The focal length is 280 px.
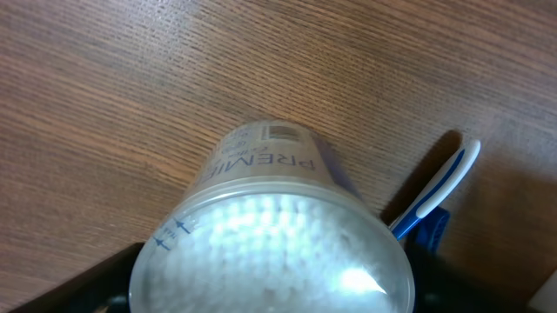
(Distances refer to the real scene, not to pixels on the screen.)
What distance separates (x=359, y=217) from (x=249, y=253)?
0.03 metres

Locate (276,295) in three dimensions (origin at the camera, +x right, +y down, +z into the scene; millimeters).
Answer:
(-1, 39, 80)

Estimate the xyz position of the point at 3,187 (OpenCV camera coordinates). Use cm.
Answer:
(-15.5, 1.7, 15.6)

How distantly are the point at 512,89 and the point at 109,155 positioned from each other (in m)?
0.21

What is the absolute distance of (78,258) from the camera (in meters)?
0.17

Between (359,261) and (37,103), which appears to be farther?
(37,103)

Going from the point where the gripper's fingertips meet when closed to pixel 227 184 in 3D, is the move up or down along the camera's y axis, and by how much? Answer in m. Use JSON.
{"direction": "up", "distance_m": 0.027}

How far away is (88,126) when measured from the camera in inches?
5.73

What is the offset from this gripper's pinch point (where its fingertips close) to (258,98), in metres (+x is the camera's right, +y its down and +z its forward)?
(-0.010, -0.063, 0.047)

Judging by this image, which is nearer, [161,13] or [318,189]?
[318,189]

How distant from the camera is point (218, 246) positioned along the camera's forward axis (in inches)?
2.96

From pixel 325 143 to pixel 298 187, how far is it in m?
0.08

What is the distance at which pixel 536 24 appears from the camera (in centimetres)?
13.2

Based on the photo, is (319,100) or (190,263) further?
(319,100)

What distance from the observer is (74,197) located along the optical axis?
159 millimetres

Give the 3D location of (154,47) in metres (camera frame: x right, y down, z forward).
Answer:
(-0.060, -0.052, 0.133)

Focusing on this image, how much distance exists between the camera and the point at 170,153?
15.1 cm

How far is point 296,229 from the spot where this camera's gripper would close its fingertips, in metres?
0.03

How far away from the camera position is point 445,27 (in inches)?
5.20

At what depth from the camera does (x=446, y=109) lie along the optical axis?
0.477 feet

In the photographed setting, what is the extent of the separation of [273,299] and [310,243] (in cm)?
2.1

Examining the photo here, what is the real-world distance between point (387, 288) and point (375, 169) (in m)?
0.09

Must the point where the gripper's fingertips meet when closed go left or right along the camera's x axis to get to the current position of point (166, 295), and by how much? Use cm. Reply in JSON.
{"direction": "left", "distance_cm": 3.1}

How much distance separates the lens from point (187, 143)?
15.0 centimetres
